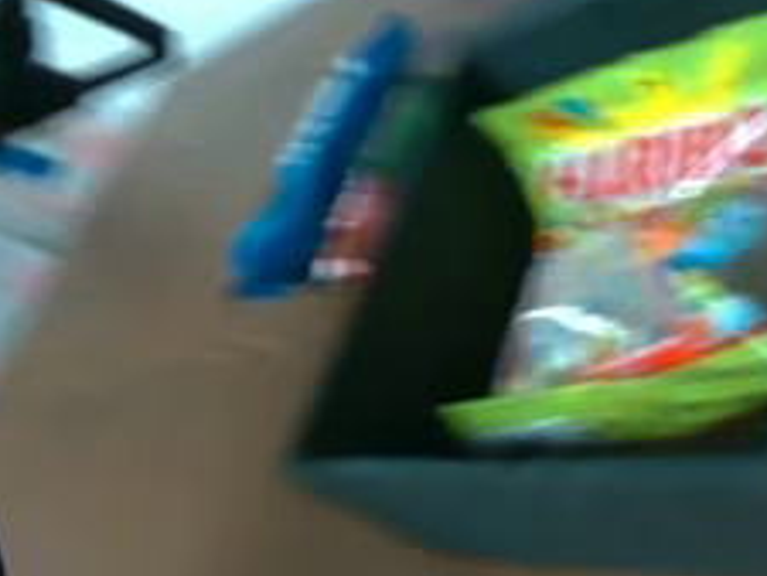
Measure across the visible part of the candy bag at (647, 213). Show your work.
Real span ≈ 13.3 cm
Edges: (622, 437), (666, 47)
Apparent span = √((666 - 622)² + (437 - 47)²) = 392 px
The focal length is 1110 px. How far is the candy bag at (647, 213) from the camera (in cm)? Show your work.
Depth = focal length × real span / apparent span = 1110 × 13.3 / 392 = 37.7 cm
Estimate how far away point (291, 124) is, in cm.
75.4
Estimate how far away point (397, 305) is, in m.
0.401
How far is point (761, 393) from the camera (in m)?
0.319
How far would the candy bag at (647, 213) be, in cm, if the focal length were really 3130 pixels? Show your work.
Depth = focal length × real span / apparent span = 3130 × 13.3 / 392 = 106.2 cm
